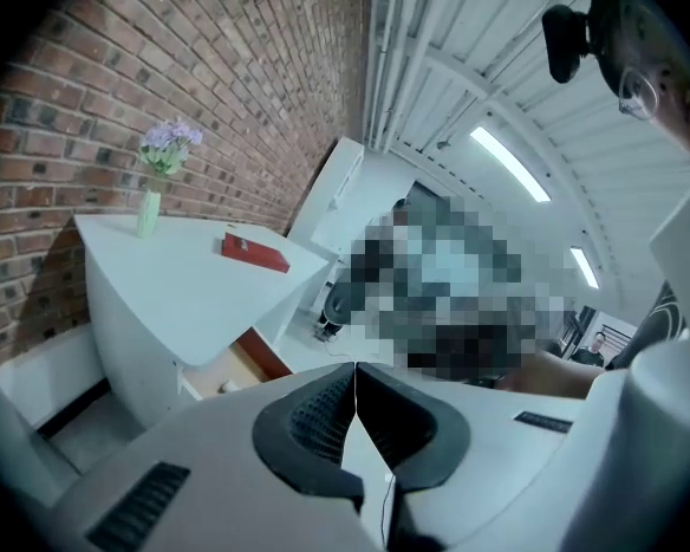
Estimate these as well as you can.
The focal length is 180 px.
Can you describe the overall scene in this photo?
A wide-angle view shows a room with a brick wall on the left and a white ceiling with bright strip lights. A white desk holds a vase of flowers and a flat red object, and a drawer below the top is pulled out. Part of the background is pixelated, and a robot gripper fills the bottom of the view.

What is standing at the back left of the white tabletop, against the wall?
It is a pale green vase holding purple flowers.

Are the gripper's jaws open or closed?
The gripper is closed, with its two dark fingertips meeting.

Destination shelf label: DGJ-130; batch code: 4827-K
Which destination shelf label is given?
DGJ-130

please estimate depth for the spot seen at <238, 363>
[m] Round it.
0.5 meters

